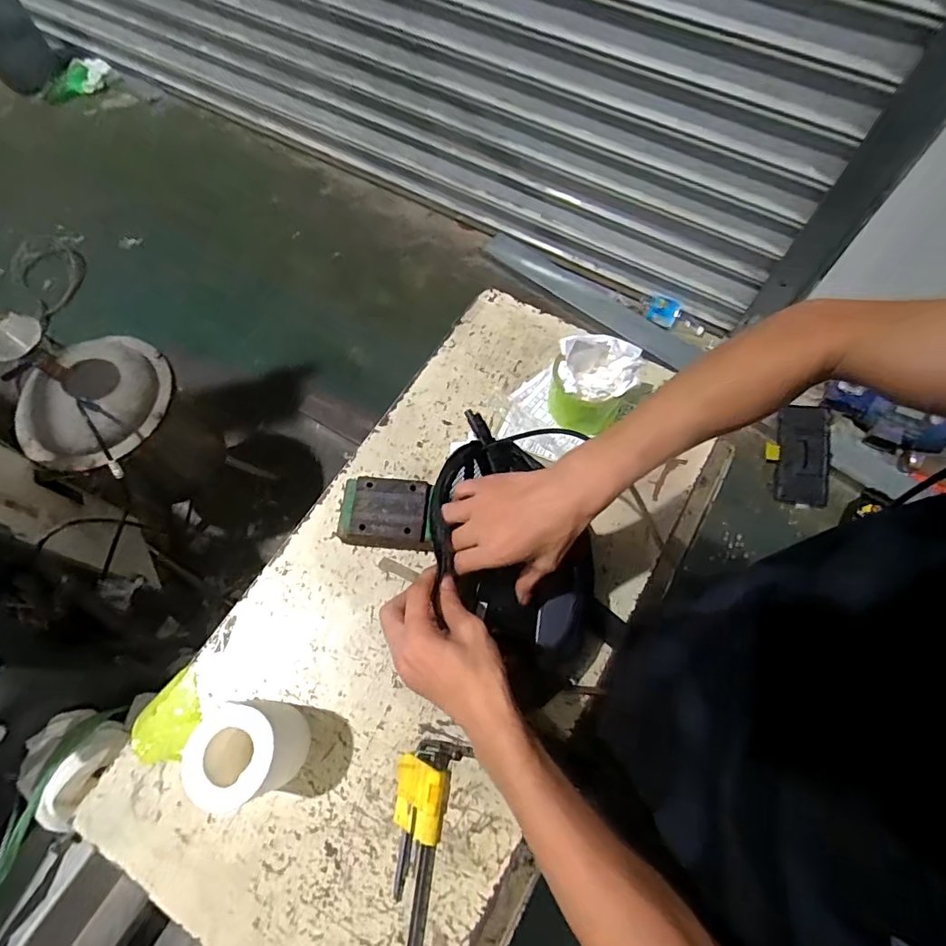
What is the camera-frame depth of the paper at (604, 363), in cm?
60.0
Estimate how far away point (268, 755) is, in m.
0.44
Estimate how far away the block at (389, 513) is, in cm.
59.8
